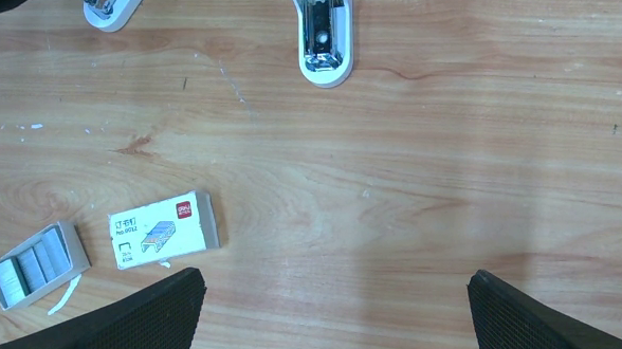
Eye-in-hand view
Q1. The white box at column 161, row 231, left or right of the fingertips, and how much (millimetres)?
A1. left by 95

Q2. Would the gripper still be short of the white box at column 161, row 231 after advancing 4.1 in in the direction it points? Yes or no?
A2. no

